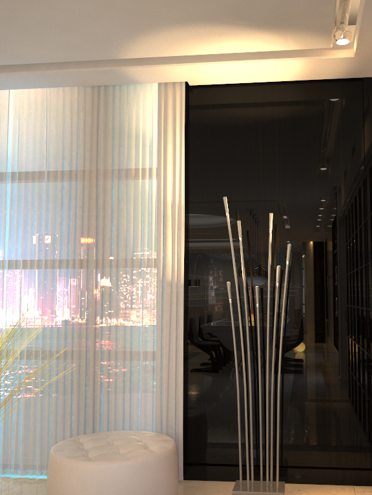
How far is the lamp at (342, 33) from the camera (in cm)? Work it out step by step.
Edges: (343, 23), (343, 45)
Actual size: about 12.9 cm
Size in pixels = 45 - 23 = 22 px
Focal length: about 570 px
Distance = focal length * actual size / size in pixels = 570 * 12.9 / 22 = 334.2 cm
